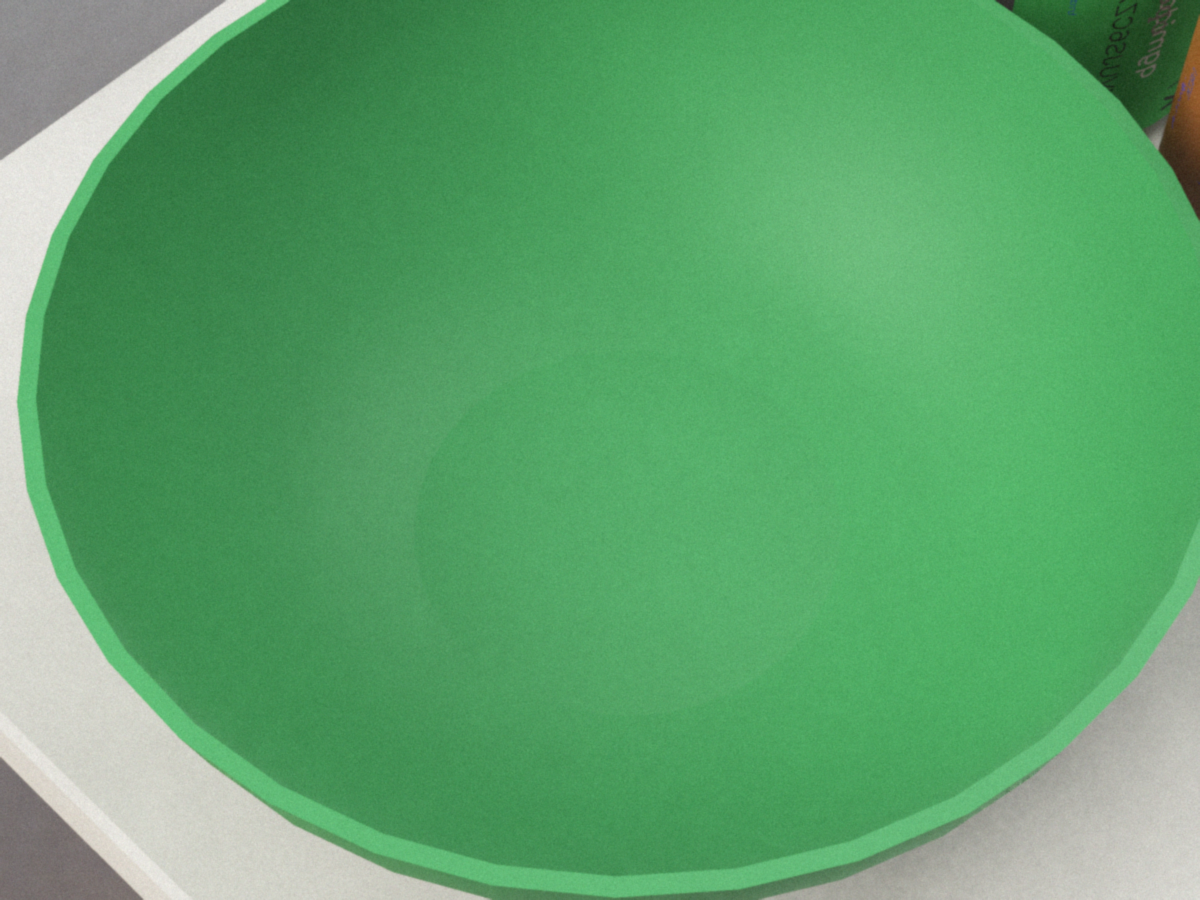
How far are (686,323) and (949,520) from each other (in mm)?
67

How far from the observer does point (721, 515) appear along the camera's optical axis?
1.295ft

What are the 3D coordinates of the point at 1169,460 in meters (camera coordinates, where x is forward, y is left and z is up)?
(0.347, -0.093, -0.002)

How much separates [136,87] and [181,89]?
9.3 cm

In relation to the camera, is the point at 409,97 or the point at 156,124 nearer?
the point at 156,124

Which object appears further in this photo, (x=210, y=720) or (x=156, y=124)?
(x=156, y=124)

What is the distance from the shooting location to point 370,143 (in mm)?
405

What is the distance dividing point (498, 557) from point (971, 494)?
8.7 cm

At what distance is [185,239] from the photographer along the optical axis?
1.254ft

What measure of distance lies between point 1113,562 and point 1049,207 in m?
0.071

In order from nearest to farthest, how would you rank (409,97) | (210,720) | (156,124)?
(210,720), (156,124), (409,97)

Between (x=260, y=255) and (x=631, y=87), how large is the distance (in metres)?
0.080

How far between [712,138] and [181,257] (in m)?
0.106

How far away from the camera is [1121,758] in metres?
0.371

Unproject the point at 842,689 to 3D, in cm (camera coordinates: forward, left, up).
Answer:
(37.2, -4.2, -4.2)

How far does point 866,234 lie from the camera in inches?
16.10

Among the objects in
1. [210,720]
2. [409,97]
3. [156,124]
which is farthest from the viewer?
[409,97]

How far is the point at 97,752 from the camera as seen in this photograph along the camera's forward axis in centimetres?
37.4

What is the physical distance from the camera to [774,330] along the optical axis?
415 mm

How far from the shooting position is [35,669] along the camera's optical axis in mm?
383

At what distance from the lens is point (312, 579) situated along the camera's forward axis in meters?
0.381

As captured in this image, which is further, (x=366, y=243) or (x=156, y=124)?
(x=366, y=243)

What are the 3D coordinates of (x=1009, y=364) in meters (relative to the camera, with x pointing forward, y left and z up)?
(0.389, -0.075, 0.016)
